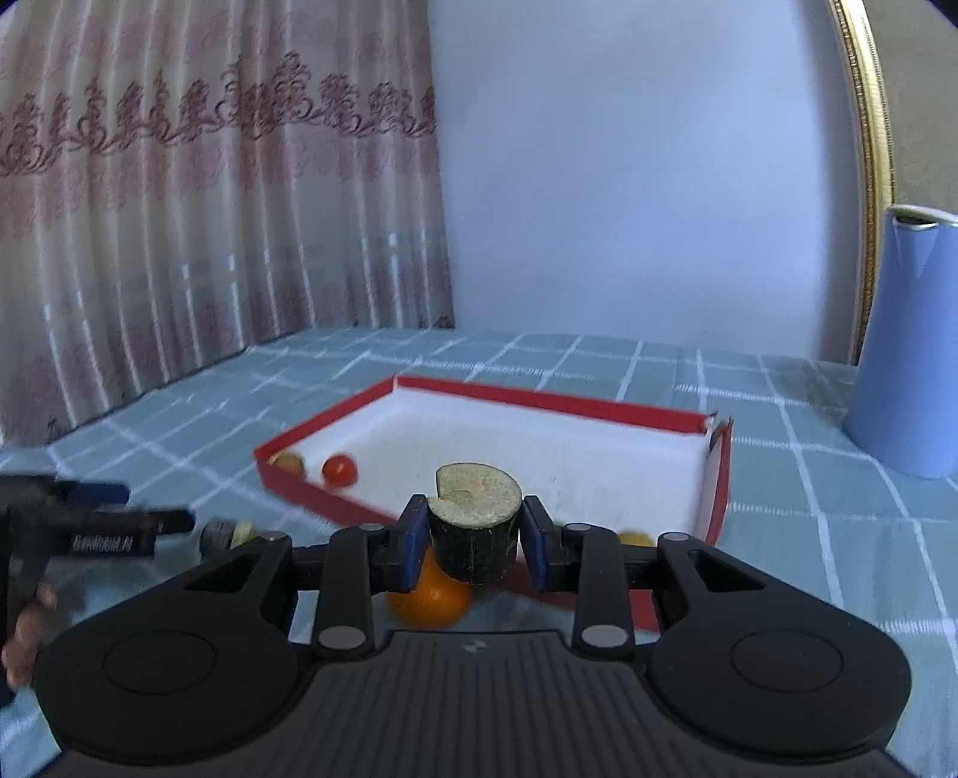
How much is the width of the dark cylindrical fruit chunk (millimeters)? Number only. 24
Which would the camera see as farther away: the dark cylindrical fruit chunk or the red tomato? red tomato
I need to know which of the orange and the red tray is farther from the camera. red tray
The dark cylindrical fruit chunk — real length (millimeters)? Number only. 36
